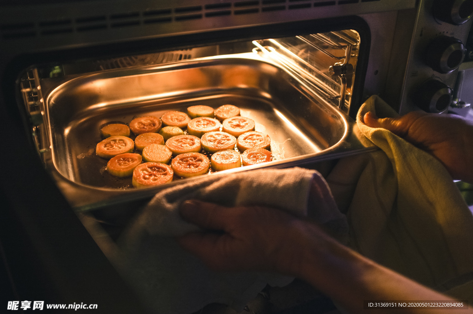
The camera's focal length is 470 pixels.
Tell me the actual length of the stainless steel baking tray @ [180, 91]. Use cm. 39.0 centimetres.
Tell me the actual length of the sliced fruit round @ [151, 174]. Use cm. 4.5 centimetres.
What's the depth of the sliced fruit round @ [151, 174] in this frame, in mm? The sliced fruit round @ [151, 174] sits about 519 millimetres away.
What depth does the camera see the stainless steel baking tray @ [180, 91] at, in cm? It's roughly 67.3 centimetres from the lens.
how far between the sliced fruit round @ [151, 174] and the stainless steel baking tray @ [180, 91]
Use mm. It's about 192 millimetres.
